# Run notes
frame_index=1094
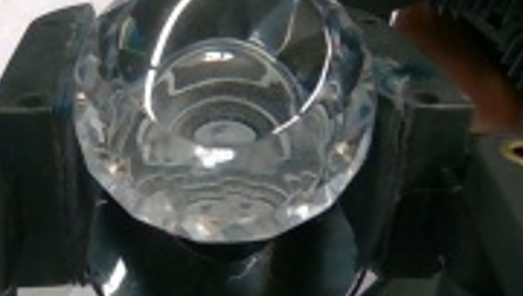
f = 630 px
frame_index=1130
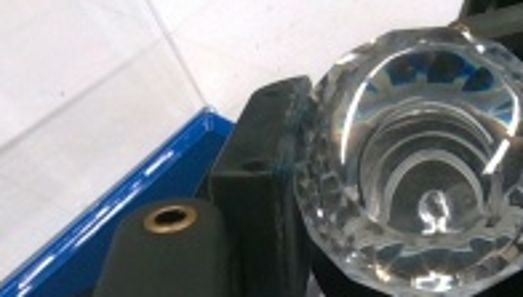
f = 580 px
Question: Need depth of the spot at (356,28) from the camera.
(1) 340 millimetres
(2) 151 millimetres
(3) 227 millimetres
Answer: 1

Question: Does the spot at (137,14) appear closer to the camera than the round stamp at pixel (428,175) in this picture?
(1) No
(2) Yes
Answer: 1

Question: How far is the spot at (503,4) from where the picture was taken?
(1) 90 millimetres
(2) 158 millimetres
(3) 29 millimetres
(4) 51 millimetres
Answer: 2

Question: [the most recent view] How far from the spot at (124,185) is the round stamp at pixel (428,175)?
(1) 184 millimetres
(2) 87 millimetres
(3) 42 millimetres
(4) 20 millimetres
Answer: 1

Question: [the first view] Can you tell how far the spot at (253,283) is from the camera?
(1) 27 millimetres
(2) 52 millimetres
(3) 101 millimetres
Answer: 3

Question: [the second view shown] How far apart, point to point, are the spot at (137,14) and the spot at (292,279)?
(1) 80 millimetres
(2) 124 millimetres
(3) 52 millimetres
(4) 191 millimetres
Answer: 4

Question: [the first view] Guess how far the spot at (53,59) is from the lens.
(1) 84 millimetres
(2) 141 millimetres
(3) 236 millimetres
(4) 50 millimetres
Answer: 1

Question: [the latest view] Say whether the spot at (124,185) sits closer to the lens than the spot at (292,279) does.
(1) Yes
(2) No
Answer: 2

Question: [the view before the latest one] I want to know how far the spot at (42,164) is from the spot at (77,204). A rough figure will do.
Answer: 8 millimetres.

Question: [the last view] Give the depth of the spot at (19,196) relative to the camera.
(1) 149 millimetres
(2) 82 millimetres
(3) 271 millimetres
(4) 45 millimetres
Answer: 3

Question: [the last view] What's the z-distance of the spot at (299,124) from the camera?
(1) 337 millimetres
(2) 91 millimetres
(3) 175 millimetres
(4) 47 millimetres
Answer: 2

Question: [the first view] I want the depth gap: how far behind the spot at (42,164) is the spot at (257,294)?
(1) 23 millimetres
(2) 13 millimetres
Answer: 1

